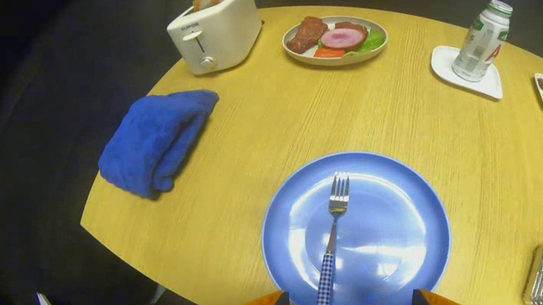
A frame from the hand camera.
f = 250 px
Out of point 489,75 and point 521,129, which one is the farther away?
Answer:
Point 489,75.
quick check: point 299,265 or point 432,107 closer to cam?
Answer:
Point 299,265.
Estimate the camera's range to the plate at 411,235. Roughly is fine.
Answer:
0.10 m.
How far is point 489,75 located from the plate at 411,235? Roughly is fine.
Answer:
0.18 m.
In this picture, how far from the camera is point 280,222? Roughly is fine.
Answer:
0.12 m.
Measure how far point 219,210 and point 521,129 are from each other. Roughly is fine.
Answer:
0.22 m.
how far away is point 320,124 from the camera in this shot
Roughly is fine.
Answer:
0.16 m.
Quick one: depth of point 219,210? Roughly is fine.
Answer:
0.14 m.
